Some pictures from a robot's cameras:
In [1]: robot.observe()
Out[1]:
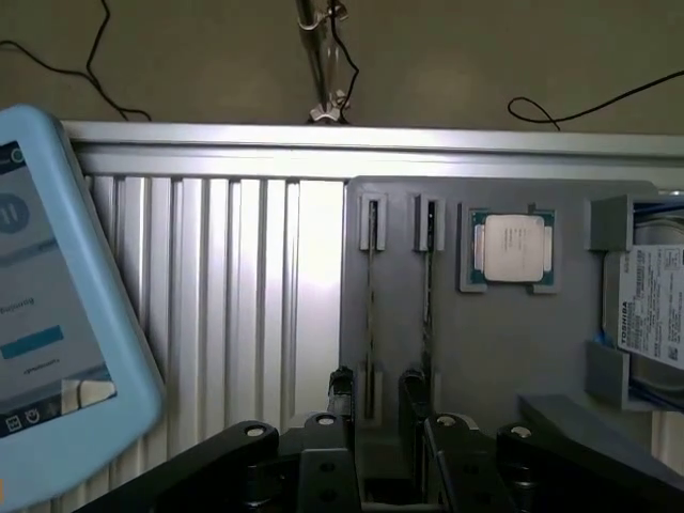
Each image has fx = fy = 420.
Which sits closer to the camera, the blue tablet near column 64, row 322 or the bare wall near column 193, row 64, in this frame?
The blue tablet near column 64, row 322 and the bare wall near column 193, row 64 differ in depth, and the closer of them is the blue tablet.
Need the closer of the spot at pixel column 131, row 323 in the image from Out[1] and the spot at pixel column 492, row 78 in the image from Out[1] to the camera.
Checking the spot at pixel column 131, row 323 in the image from Out[1] against the spot at pixel column 492, row 78 in the image from Out[1], the one with less depth is the spot at pixel column 131, row 323 in the image from Out[1].
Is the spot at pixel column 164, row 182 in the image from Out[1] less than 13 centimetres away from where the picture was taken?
No.
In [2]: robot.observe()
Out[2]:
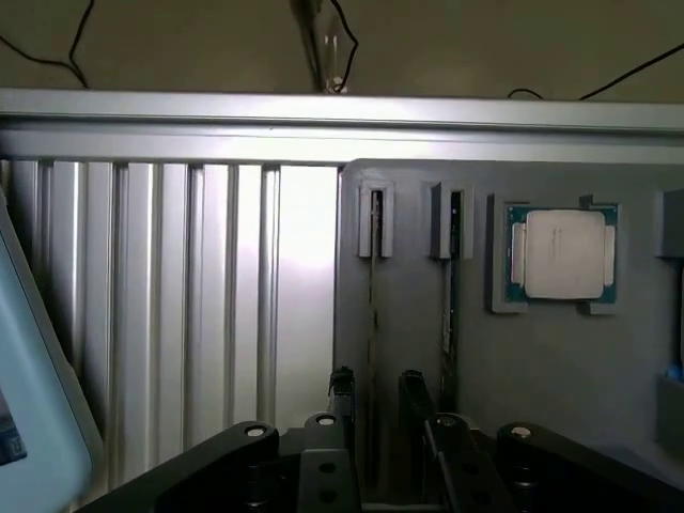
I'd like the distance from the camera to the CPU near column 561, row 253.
Looking through the camera, the CPU near column 561, row 253 is about 19.6 centimetres away.
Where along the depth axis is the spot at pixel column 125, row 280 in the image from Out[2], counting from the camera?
Judging by eye, the spot at pixel column 125, row 280 in the image from Out[2] is 22.1 centimetres from the camera.
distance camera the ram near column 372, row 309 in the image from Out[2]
The camera sees the ram near column 372, row 309 in the image from Out[2] at a depth of 20.7 centimetres.
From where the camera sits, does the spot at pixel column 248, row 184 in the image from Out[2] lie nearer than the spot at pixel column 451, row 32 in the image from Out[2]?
Yes.
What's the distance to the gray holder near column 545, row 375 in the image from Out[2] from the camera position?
The depth at the gray holder near column 545, row 375 in the image from Out[2] is 20.9 centimetres.
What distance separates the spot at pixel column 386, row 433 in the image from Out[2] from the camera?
The photo places the spot at pixel column 386, row 433 in the image from Out[2] at a depth of 20.0 centimetres.
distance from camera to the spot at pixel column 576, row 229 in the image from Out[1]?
The distance from the camera to the spot at pixel column 576, row 229 in the image from Out[1] is 27.4 centimetres.
